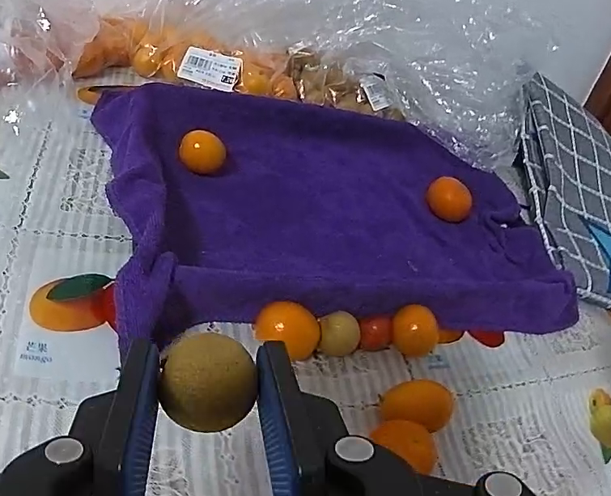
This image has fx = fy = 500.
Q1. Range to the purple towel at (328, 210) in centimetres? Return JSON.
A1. {"answer_cm": 38.8}

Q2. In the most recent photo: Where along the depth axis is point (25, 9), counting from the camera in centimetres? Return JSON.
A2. {"answer_cm": 33.6}

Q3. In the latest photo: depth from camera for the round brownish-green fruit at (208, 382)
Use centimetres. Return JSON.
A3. {"answer_cm": 10.3}

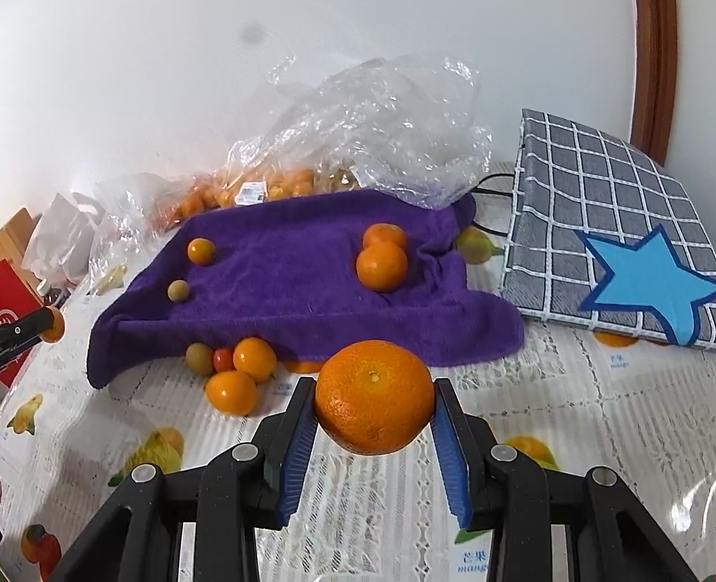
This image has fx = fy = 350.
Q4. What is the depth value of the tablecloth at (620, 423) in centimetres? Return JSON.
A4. {"answer_cm": 16.2}

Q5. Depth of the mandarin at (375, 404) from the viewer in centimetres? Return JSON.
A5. {"answer_cm": 9.9}

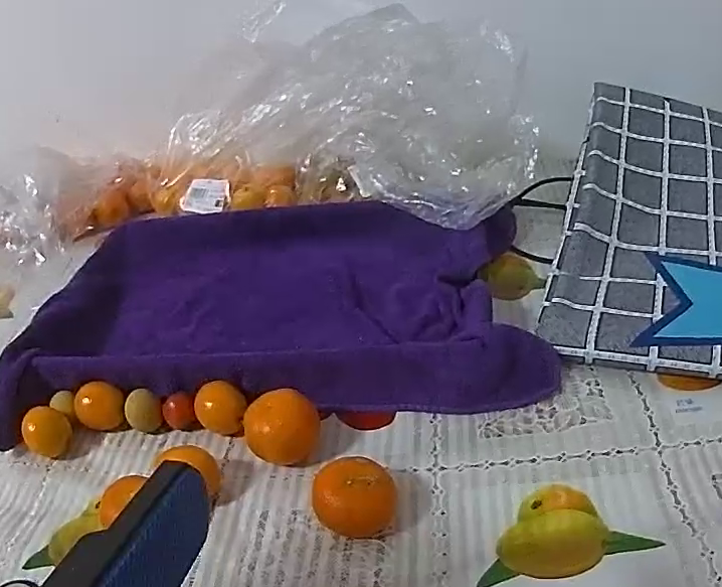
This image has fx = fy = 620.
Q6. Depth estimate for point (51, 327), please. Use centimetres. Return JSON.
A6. {"answer_cm": 42.0}

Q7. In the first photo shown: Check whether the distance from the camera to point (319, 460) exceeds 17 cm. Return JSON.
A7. {"answer": false}

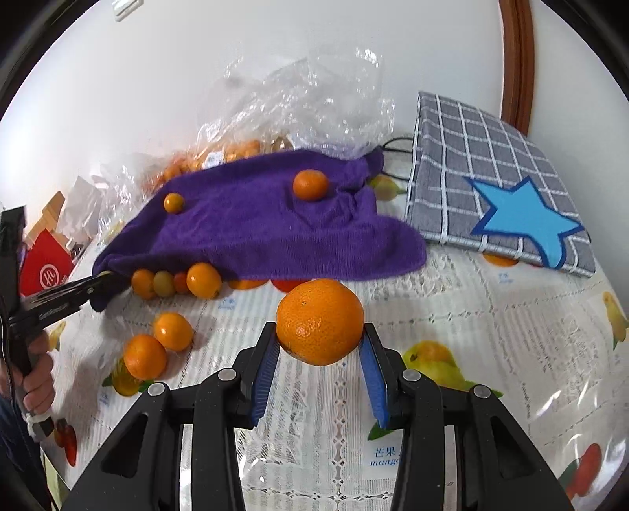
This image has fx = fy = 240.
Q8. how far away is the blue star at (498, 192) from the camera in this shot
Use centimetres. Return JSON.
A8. {"answer_cm": 21.9}

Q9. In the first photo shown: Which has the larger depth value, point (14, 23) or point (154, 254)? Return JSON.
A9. {"answer": "point (14, 23)"}

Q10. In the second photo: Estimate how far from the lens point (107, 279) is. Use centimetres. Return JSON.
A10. {"answer_cm": 41.0}

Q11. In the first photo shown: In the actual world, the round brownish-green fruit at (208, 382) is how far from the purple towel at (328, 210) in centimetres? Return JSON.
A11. {"answer_cm": 29.4}

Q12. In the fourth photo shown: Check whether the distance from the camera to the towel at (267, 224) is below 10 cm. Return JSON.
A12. {"answer": false}

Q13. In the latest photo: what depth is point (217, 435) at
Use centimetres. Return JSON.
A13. {"answer_cm": 4.6}

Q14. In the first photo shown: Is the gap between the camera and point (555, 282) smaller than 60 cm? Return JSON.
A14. {"answer": true}

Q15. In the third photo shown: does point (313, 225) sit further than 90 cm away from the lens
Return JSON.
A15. {"answer": false}

